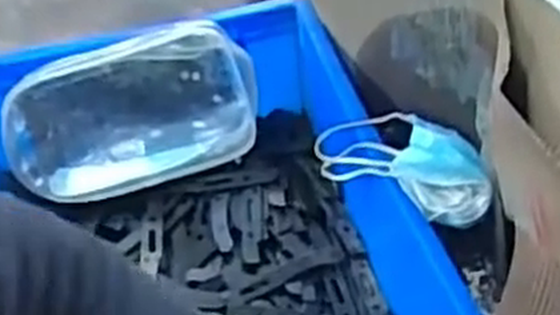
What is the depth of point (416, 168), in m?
0.65
